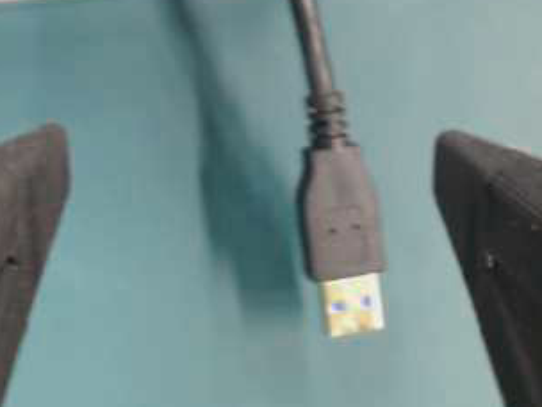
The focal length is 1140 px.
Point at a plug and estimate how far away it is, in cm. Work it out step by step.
Location: (339, 197)
Edge pixels: (332, 146), (352, 332)
Apparent size = √((352 − 332)² + (332 − 146)²) = 187 px
Real size ≈ 4.0 cm
Depth = focal length × real size / apparent size = 1140 × 4.0 / 187 = 24.4 cm
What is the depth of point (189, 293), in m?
0.25
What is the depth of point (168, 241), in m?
0.25
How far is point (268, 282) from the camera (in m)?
0.26
